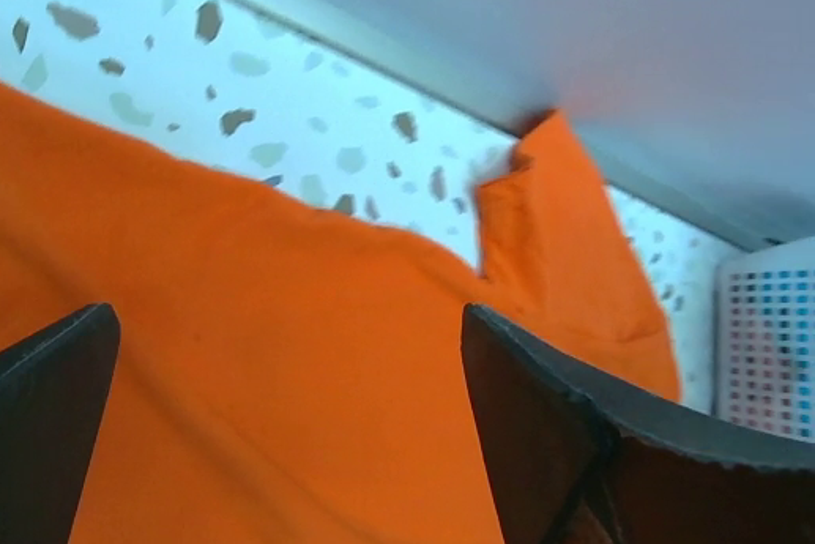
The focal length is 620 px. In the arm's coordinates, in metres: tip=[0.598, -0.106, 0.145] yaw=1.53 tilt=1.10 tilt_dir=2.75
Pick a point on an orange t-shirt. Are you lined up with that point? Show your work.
Orange t-shirt: pixel (287, 439)
Where the gripper would land if lowered vertically: (122, 311)
Error right in the image ~ 0.083 m
Error up in the image ~ -0.060 m
Image right, in the arm's axes = (cos(yaw), sin(yaw)) = (cos(1.53), sin(1.53)) = (0.041, 0.999)
Image up, in the arm's axes = (-sin(yaw), cos(yaw)) = (-0.999, 0.041)
Move = error right * image right + error up * image up = 0.083 * (0.041, 0.999) + (-0.060) * (-0.999, 0.041) = (0.063, 0.080) m
New position = tip + move = (0.598, -0.106) + (0.063, 0.080) = (0.661, -0.026) m
Length of the move = sqrt(0.063**2 + 0.080**2) = 0.102 m
Lined up (within 0.02 m)? 0.102 >= 0.02, so no
